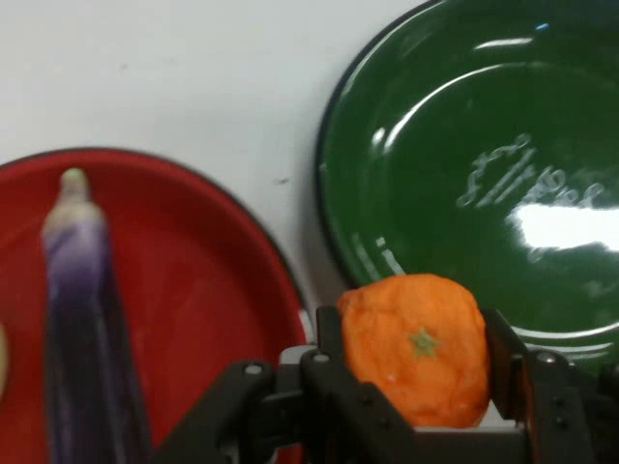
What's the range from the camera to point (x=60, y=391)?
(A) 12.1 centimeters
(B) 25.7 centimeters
B

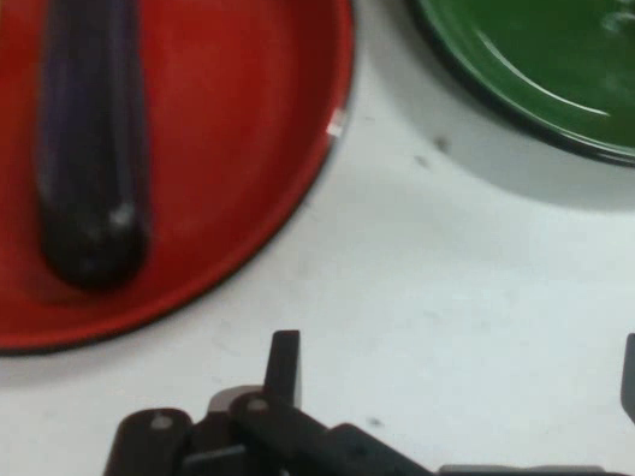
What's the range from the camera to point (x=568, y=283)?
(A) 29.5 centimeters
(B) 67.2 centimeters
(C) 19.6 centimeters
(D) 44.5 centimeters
A

